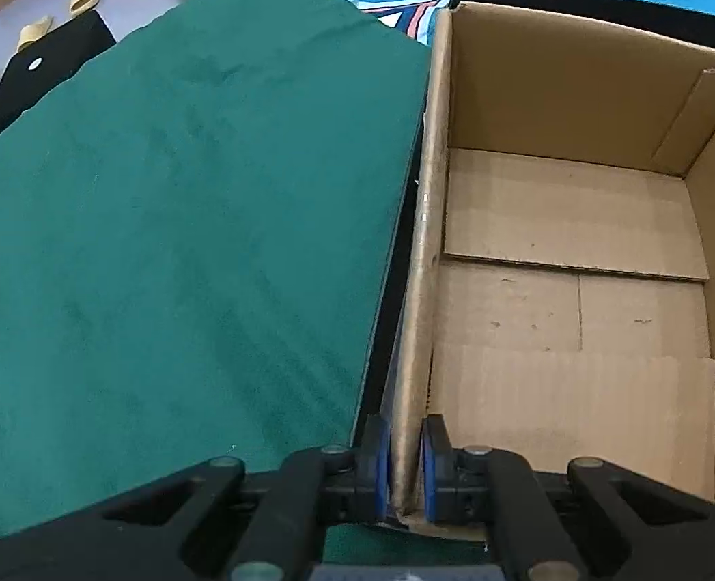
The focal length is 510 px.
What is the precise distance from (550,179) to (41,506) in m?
0.327

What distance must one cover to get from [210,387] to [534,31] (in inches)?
8.55

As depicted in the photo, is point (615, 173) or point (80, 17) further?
point (80, 17)

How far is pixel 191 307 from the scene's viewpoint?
0.265 metres

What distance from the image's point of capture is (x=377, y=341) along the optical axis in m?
0.200

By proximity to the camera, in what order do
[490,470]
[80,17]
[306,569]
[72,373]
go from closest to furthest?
1. [306,569]
2. [490,470]
3. [72,373]
4. [80,17]

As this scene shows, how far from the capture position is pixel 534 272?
0.212 metres

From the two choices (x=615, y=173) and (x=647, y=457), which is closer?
(x=647, y=457)

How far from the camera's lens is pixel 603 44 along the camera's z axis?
168 millimetres

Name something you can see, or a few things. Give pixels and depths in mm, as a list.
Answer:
- green cloth (139, 205): 305 mm

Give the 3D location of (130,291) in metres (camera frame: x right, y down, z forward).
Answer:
(-0.134, 0.000, 0.279)

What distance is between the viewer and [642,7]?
25.5cm

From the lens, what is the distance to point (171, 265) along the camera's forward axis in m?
0.279

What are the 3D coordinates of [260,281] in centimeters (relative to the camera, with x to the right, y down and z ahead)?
(-5.1, -0.5, 26.2)

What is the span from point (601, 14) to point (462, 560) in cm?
32.7

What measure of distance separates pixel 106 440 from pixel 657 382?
27.1cm

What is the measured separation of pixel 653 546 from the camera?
57 millimetres

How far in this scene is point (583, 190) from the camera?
0.220 m
